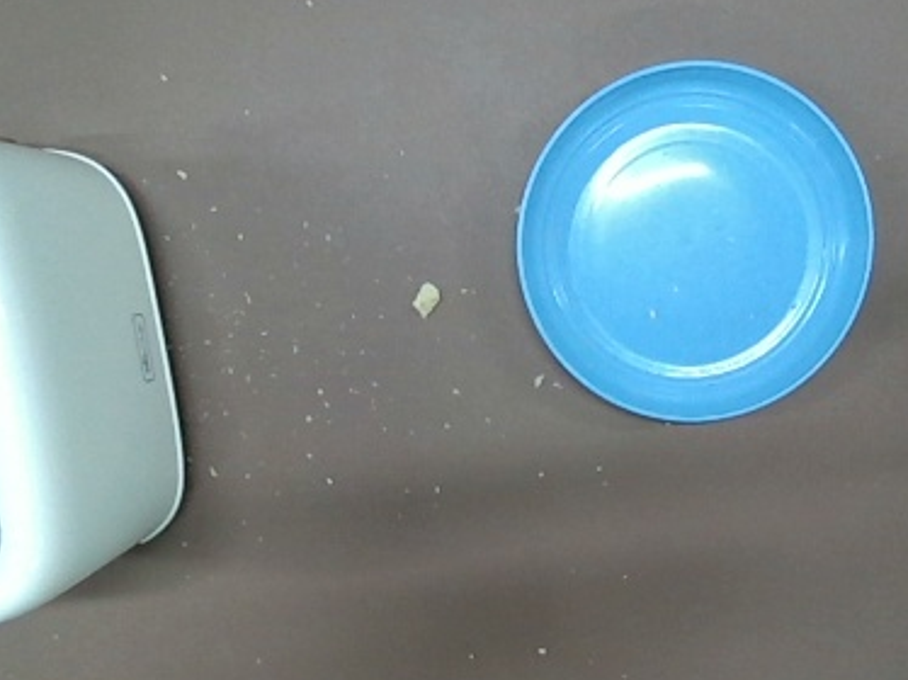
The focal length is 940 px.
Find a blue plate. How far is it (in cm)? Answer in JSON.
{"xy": [695, 217], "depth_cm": 53.7}
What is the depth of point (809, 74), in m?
0.535
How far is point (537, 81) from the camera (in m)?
0.535
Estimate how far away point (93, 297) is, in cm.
46.4
